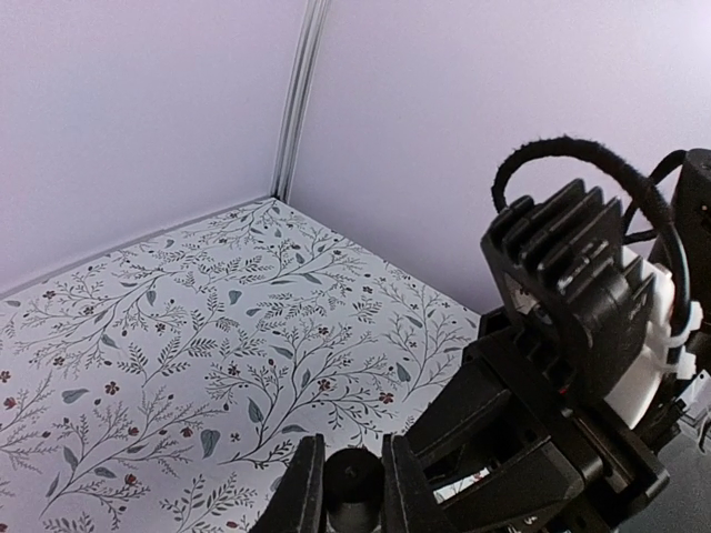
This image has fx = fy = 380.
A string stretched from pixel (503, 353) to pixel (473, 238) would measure 528 mm.
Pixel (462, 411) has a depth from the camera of 119 mm.
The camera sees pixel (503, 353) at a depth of 130 mm.
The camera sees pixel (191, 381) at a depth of 378 mm.
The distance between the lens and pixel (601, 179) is 473 mm.
